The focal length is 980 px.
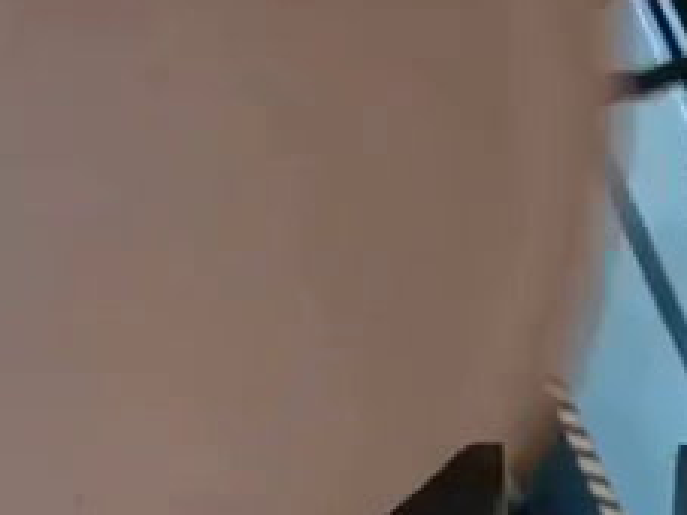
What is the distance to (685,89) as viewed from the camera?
15.02 inches

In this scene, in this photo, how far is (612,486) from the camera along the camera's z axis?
229.7 cm

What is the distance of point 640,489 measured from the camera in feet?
7.150

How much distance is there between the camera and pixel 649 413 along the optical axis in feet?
6.703
